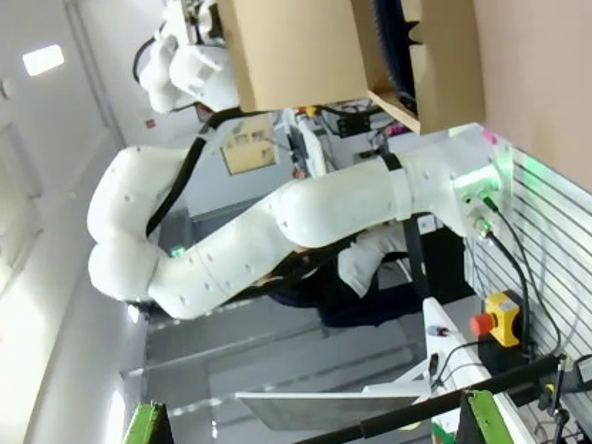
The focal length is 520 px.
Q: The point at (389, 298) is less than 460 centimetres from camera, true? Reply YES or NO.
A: YES
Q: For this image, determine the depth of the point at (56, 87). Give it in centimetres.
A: Somewhere near 425.6 centimetres.
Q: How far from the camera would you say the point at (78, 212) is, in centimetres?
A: Close to 398.1 centimetres.
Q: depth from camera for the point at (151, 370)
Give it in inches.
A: Approximately 159.5 inches.
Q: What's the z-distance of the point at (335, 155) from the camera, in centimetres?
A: Roughly 259.8 centimetres from the viewpoint.
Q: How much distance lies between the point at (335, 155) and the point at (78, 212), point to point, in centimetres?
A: Straight line: 241.0 centimetres.
